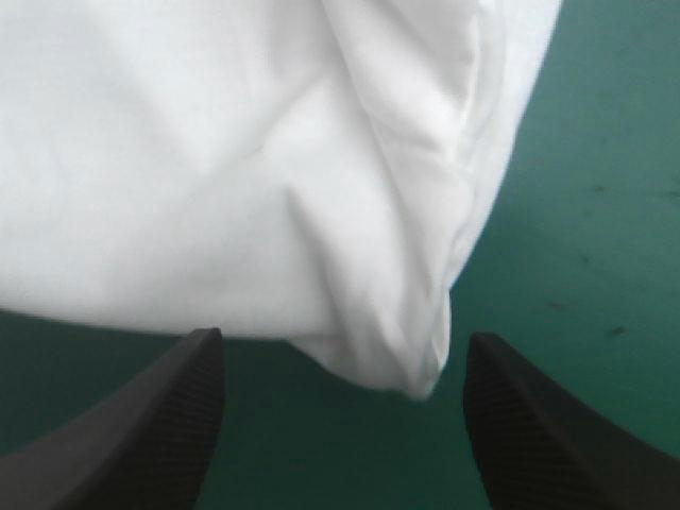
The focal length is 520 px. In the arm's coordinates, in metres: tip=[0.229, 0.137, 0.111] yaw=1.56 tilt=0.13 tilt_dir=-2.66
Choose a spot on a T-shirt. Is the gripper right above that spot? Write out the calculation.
T-shirt: at (414, 361)
Where the gripper would land: (349, 328)
Gap right in the picture ≈ 0.018 m
Gap up in the picture ≈ -0.009 m
Picture right, in the arm's axes = (cos(yaw), sin(yaw)) = (cos(1.56), sin(1.56)) = (0.011, 1.000)
Picture up, in the arm's axes = (-sin(yaw), cos(yaw)) = (-1.000, 0.011)
Move = gap right × picture right + gap up × picture up = 0.018 × (0.011, 1.000) + (-0.009) × (-1.000, 0.011) = (0.009, 0.018) m
New position = tip + move = (0.229, 0.137) + (0.009, 0.018) = (0.238, 0.155) m
Distance to move = √(0.009² + 0.018²) = 0.02012 m
Lined up (within 0.02 m)? 0.02012 ≥ 0.02, so no
